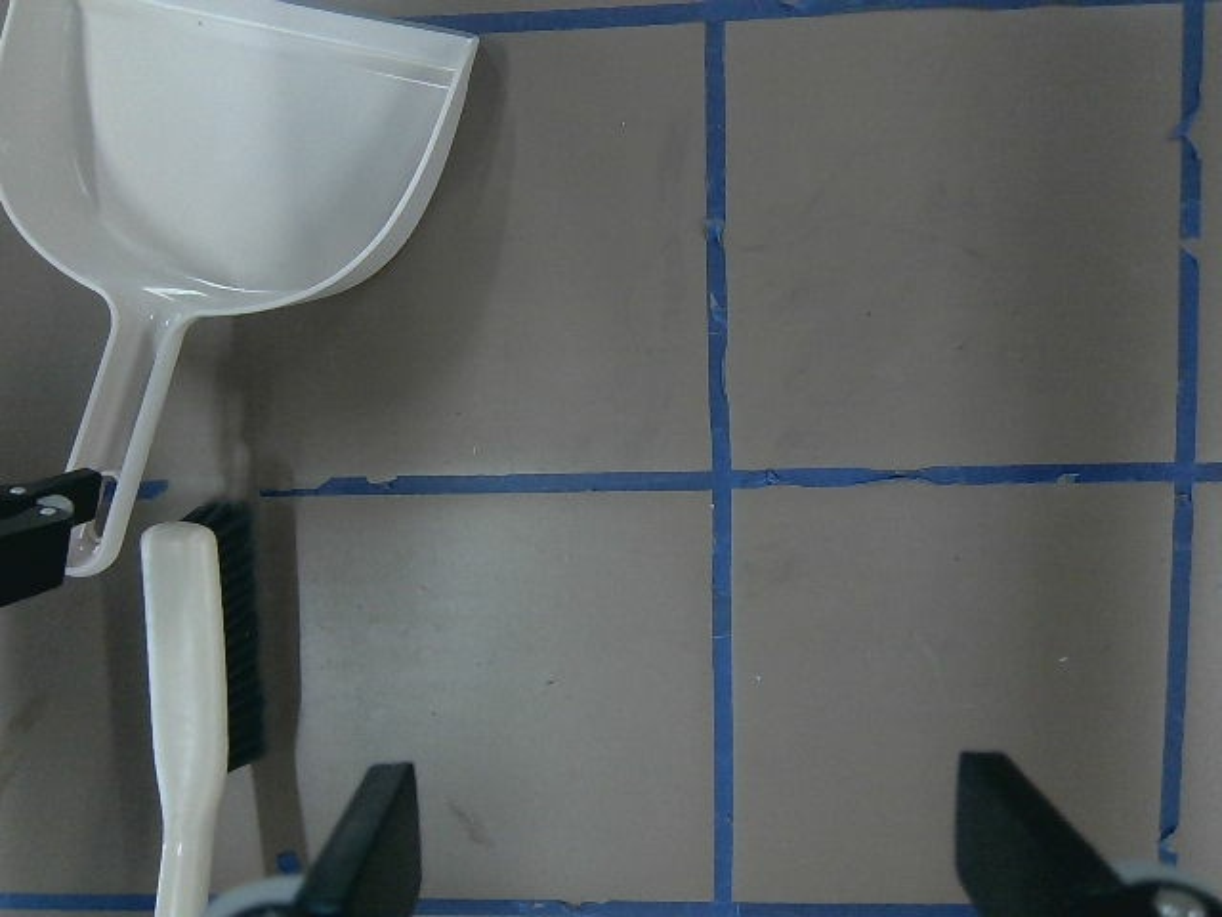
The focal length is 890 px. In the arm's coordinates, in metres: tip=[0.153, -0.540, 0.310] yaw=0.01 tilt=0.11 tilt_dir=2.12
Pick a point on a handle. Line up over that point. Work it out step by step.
Handle: pixel (128, 392)
Spot straight below the gripper: (673, 555)
Offset right in the image ≈ -0.250 m
Offset up in the image ≈ 0.091 m
Image right, in the arm's axes = (cos(yaw), sin(yaw)) = (cos(0.01), sin(0.01)) = (1.000, 0.010)
Image up, in the arm's axes = (-sin(yaw), cos(yaw)) = (-0.010, 1.000)
Move = offset right · image right + offset up · image up = -0.250 · (1.000, 0.010) + 0.091 · (-0.010, 1.000) = (-0.251, 0.088) m
Target = tip + move = (0.153, -0.540) + (-0.251, 0.088) = (-0.098, -0.452) m
Distance to move = √((-0.251)² + 0.088²) = 0.266 m
Lined up before moving (within 0.02 m)? 0.266 ≥ 0.02, so no
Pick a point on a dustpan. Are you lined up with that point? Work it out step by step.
Dustpan: pixel (214, 157)
Spot straight below the gripper: (673, 555)
Offset right in the image ≈ -0.235 m
Offset up in the image ≈ 0.216 m
Image right, in the arm's axes = (cos(yaw), sin(yaw)) = (cos(0.01), sin(0.01)) = (1.000, 0.010)
Image up, in the arm's axes = (-sin(yaw), cos(yaw)) = (-0.010, 1.000)
Move = offset right · image right + offset up · image up = -0.235 · (1.000, 0.010) + 0.216 · (-0.010, 1.000) = (-0.237, 0.214) m
Target = tip + move = (0.153, -0.540) + (-0.237, 0.214) = (-0.084, -0.326) m
Distance to move = √((-0.237)² + 0.214²) = 0.319 m
Lined up (within 0.02 m)? 0.319 ≥ 0.02, so no
